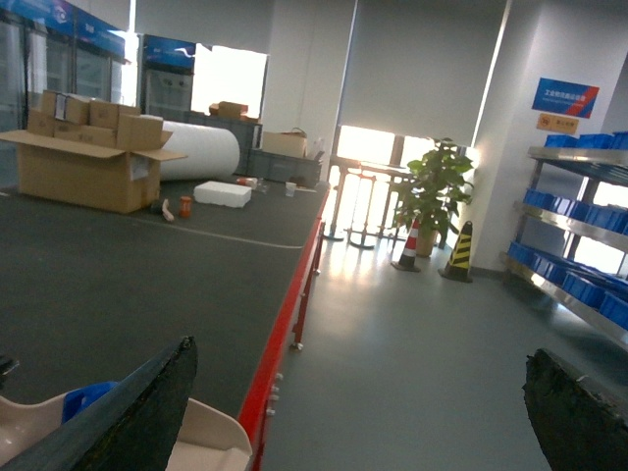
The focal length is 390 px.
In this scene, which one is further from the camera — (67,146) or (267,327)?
(67,146)

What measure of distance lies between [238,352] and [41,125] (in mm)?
1431

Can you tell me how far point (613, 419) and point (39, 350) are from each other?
85.3cm

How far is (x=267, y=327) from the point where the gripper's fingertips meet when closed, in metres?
0.85

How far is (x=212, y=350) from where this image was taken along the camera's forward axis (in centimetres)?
79.1

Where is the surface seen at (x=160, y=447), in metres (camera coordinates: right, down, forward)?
(-0.034, 0.043, 0.083)

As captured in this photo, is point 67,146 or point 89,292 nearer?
point 89,292

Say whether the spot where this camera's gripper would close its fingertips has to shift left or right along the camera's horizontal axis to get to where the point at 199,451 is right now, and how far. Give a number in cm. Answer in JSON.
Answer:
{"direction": "left", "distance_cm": 12.4}

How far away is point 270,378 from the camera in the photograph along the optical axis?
73.9 cm

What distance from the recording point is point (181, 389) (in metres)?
0.09

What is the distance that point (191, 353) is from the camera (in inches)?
3.84

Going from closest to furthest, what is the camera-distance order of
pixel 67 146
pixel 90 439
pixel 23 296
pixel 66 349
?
pixel 90 439 → pixel 66 349 → pixel 23 296 → pixel 67 146

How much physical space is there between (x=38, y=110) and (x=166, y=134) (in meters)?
0.50

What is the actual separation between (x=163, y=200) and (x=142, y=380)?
1.90m

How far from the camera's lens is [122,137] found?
61.04 inches

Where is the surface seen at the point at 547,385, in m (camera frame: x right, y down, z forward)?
(0.050, 0.031, 0.087)

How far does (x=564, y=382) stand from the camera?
0.08m

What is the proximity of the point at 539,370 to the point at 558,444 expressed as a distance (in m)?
0.01

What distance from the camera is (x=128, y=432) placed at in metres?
0.07

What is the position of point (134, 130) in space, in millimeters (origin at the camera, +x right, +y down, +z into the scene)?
(-741, -454, 1563)

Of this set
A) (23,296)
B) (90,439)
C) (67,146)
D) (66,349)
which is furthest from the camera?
(67,146)

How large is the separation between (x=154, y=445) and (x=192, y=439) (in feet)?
1.14

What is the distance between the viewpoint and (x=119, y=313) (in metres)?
0.87

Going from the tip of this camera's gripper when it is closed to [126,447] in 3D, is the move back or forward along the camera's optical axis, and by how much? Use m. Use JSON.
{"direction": "back", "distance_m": 0.031}

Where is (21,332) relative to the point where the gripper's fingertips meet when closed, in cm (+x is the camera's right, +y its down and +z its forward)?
(-57.6, 14.5, 64.1)

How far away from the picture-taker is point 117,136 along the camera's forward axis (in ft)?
5.12

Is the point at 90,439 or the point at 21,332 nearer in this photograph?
the point at 90,439
